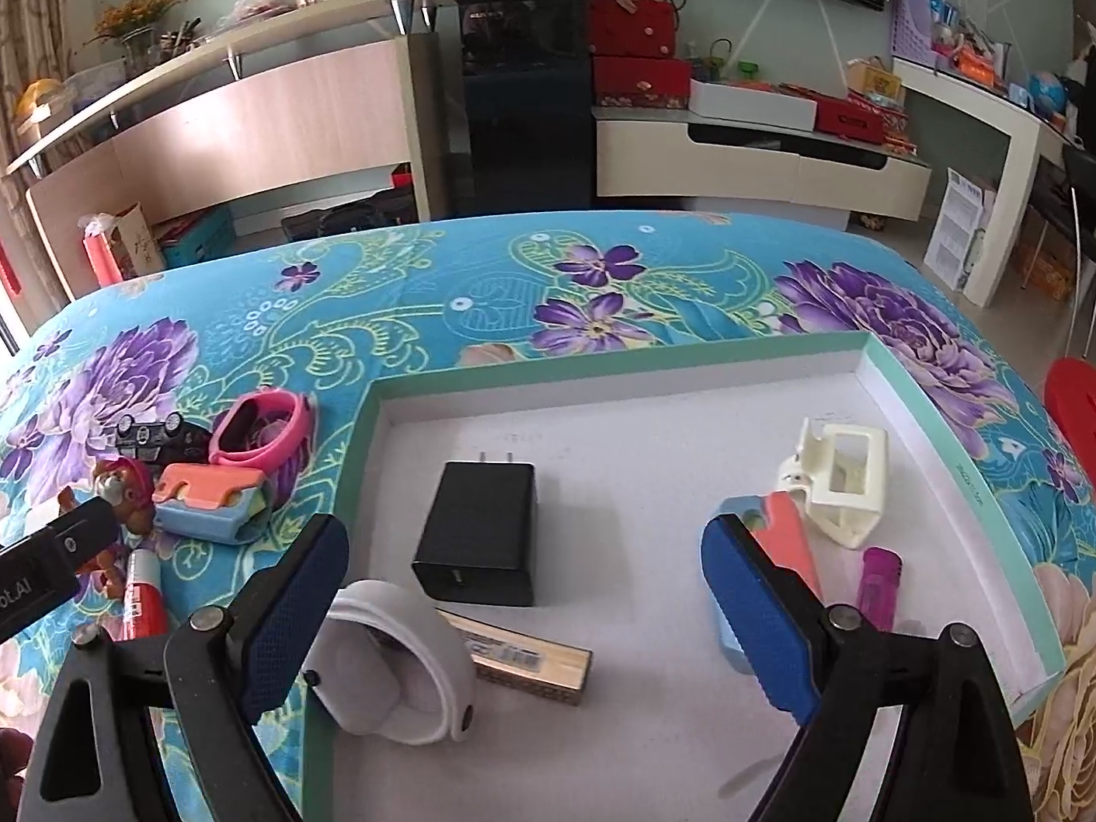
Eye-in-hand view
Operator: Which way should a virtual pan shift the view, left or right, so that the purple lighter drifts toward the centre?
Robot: Right
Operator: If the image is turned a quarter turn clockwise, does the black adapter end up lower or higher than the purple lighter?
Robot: Higher
